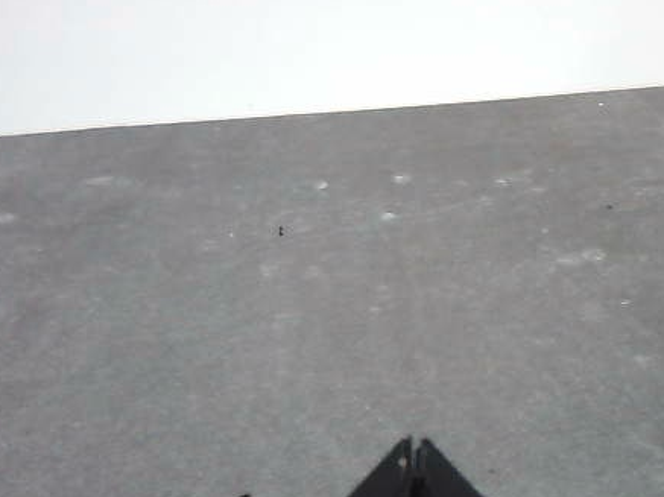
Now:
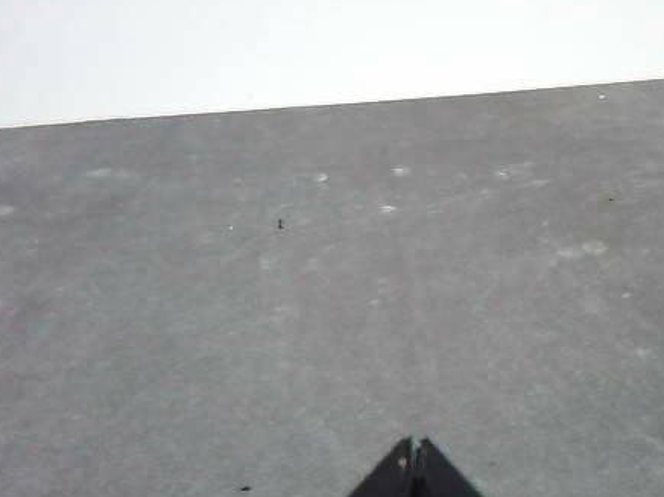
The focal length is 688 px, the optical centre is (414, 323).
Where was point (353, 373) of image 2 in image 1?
[353, 380]
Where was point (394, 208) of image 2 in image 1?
[394, 216]
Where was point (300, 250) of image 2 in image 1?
[300, 257]
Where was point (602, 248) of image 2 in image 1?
[601, 255]
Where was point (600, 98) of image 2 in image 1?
[599, 105]
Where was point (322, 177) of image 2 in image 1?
[322, 184]
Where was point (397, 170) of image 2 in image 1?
[397, 178]
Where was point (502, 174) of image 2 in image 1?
[501, 181]
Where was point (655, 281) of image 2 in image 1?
[654, 289]
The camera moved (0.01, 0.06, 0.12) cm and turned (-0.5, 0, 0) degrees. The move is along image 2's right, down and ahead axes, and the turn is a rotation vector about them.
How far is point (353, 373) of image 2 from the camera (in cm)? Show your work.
In image 1: (353, 380)
Lens distortion: small
Without the rotation = (353, 380) rotated by (0.5, 0, 0) degrees = (353, 374)
Shift in y = 374 - 373 = 1 px, too small to triangulate
Estimated depth ≈ 33.4 cm
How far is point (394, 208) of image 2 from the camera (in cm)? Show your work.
In image 1: (394, 216)
Lens distortion: small
Without the rotation = (394, 216) rotated by (0.5, 0, 0) degrees = (394, 210)
Shift in y = 210 - 208 = 2 px, too small to triangulate
Estimated depth ≈ 48.8 cm
